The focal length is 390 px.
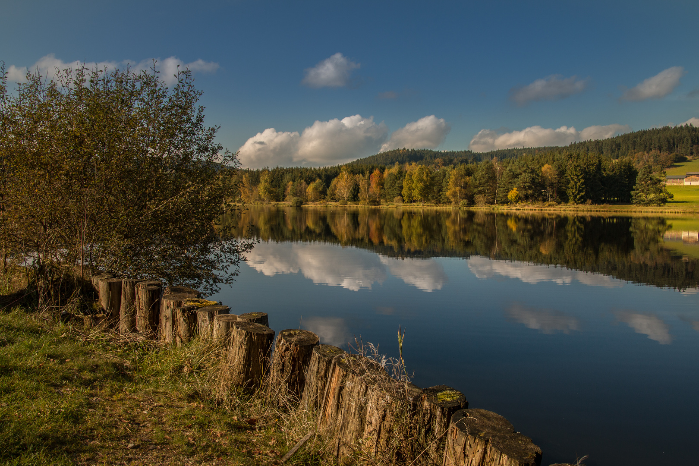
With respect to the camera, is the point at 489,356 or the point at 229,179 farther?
the point at 229,179

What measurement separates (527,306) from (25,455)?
1348 cm

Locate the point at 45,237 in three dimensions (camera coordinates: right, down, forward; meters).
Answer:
(-6.26, 0.08, 8.09)

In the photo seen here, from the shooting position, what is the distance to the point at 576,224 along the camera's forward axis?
48.9 meters

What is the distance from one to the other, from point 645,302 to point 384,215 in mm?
62415

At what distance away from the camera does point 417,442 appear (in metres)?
3.55

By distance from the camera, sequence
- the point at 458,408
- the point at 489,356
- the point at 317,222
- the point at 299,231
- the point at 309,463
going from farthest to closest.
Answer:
the point at 317,222 → the point at 299,231 → the point at 489,356 → the point at 309,463 → the point at 458,408

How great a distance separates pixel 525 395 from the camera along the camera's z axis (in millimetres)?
7465

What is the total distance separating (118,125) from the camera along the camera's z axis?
858 cm

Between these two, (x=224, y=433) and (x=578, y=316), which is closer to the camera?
(x=224, y=433)

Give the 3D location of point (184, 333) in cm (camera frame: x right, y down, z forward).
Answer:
(-254, 155, 605)

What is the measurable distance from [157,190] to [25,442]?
674 cm

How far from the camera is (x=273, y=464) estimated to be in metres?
3.87

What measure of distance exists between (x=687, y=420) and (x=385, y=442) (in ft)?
20.6

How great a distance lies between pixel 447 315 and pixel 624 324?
514 centimetres

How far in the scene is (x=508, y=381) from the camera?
7945 mm

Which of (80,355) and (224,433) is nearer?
(224,433)

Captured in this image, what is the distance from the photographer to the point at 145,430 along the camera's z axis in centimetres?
416

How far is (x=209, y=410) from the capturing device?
473cm

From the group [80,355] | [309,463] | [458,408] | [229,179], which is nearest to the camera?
[458,408]

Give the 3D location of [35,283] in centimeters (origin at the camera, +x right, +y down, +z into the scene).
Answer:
(-636, 103, 795)

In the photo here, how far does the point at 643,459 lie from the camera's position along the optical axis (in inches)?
229

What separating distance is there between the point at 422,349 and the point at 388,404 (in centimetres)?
622
